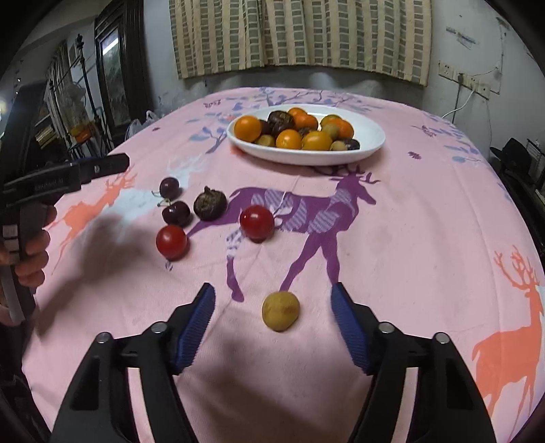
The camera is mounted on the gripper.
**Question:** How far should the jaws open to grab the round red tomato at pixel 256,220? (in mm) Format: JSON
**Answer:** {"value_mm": 31}

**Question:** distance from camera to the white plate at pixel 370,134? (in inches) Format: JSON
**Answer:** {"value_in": 11.7}

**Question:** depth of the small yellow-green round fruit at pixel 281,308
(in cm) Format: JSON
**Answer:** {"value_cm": 12.2}

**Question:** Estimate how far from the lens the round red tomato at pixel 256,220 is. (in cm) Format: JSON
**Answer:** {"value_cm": 17.4}

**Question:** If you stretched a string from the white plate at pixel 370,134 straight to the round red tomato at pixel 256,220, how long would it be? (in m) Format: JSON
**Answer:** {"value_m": 0.262}

